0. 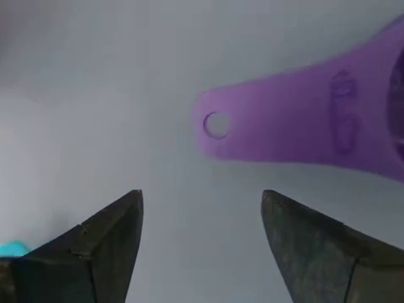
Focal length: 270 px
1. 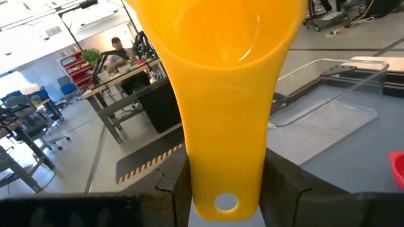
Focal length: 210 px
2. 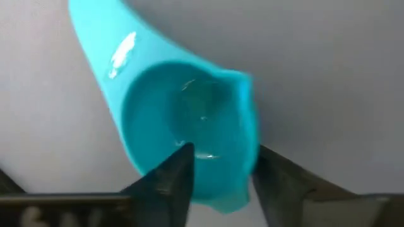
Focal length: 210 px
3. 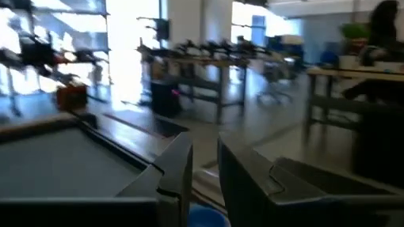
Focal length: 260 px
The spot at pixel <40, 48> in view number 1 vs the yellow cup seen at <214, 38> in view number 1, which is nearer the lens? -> the yellow cup seen at <214, 38> in view number 1
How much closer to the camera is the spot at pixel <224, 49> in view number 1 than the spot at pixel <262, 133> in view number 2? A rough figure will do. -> 4 cm
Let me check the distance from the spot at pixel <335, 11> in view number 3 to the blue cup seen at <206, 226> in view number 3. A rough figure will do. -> ~585 cm
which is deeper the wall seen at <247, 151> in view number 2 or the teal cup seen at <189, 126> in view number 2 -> the teal cup
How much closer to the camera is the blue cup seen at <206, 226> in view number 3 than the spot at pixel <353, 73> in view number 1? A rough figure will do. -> 16 cm
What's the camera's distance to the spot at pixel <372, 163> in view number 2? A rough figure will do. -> ~11 cm
